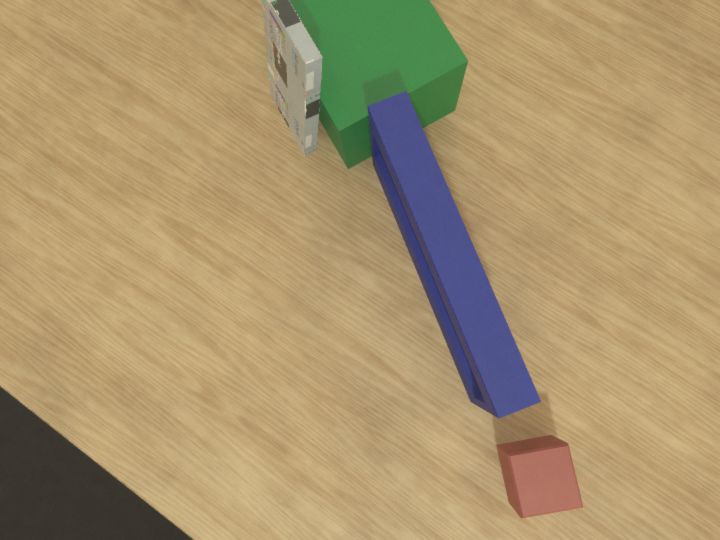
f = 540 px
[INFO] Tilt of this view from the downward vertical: 9 degrees
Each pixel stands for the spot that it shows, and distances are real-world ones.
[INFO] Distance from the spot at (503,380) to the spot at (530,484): 10.3 cm
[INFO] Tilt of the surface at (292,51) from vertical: 12 degrees
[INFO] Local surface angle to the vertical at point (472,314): 90 degrees
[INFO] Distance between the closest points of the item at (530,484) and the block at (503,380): 3.6 cm
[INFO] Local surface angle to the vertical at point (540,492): 90 degrees
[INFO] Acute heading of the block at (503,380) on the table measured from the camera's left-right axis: 69 degrees
